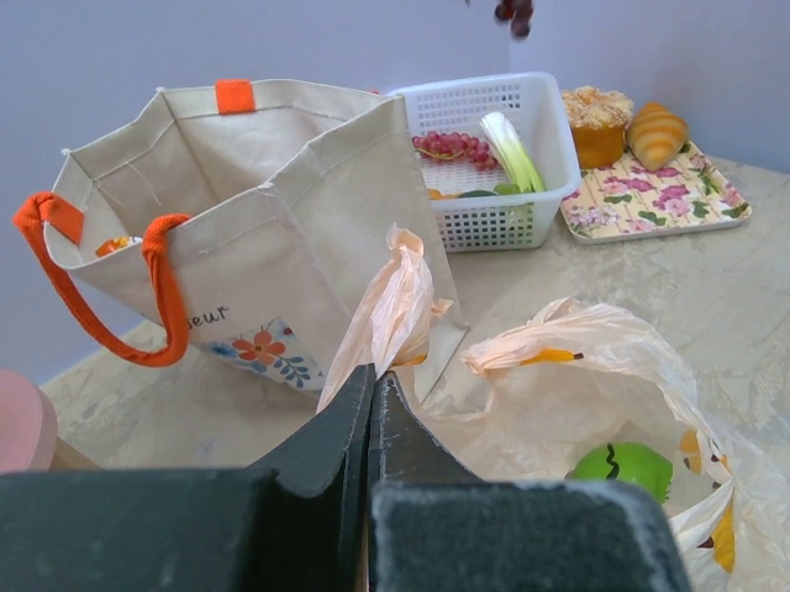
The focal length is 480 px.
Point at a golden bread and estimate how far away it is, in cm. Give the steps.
Position in the image: (657, 130)
Edges: (637, 160), (672, 113)
Size in pixels = √((672 − 637)² + (160 − 113)²) = 59 px
Actual size ≈ 8.3 cm
Distance from the camera = focal length × actual size / size in pixels = 480 × 8.3 / 59 = 67.5 cm
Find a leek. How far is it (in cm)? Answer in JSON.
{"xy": [512, 148], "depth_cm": 69.1}
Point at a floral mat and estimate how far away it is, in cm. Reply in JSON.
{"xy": [667, 197], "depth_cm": 62.7}
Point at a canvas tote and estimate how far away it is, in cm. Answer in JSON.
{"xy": [285, 210], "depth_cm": 31.4}
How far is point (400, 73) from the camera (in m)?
0.768
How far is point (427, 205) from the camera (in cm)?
42.2
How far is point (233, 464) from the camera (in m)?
0.461
